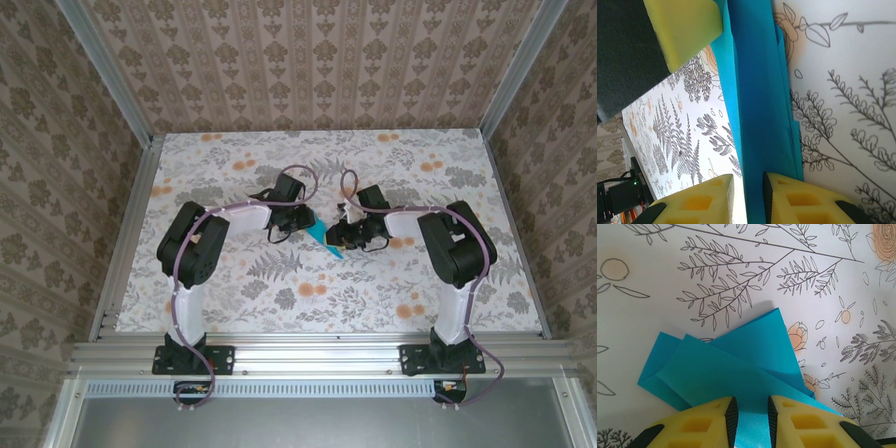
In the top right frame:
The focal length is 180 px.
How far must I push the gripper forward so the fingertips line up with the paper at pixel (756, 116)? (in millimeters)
10
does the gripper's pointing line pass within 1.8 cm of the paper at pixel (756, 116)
nope
